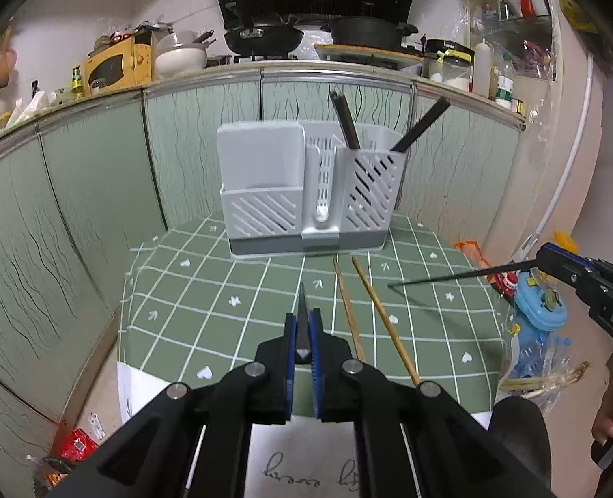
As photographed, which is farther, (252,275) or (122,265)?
(122,265)

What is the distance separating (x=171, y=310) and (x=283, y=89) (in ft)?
2.16

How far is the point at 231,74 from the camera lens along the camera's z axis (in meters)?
0.60

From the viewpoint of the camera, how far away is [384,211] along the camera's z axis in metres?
0.34

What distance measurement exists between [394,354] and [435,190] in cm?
67.4

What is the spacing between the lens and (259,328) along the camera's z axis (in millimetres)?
264

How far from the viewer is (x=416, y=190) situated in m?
0.75

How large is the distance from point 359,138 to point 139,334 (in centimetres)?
40.3

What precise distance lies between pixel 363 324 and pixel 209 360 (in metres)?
0.18

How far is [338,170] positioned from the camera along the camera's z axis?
0.29 metres

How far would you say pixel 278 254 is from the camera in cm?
36.1

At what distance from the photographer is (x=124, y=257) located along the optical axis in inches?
27.89

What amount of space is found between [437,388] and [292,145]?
0.28 m

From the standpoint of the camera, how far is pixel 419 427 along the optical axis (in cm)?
5.1

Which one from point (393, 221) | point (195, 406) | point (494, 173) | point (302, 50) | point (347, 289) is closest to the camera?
point (195, 406)

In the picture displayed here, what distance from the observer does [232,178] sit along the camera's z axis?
0.30m

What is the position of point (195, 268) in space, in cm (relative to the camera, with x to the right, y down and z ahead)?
(-15.9, 2.6, 33.4)

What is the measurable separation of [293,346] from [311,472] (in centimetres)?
15.3

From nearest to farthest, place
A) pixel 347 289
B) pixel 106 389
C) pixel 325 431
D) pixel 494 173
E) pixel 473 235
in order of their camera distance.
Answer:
1. pixel 325 431
2. pixel 347 289
3. pixel 106 389
4. pixel 494 173
5. pixel 473 235

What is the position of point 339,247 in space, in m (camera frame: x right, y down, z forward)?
(0.050, -0.002, 0.372)

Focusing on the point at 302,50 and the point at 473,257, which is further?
the point at 302,50

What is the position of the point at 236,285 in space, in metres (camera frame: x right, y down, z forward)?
(-0.091, 0.047, 0.314)

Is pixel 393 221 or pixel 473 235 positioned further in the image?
pixel 473 235
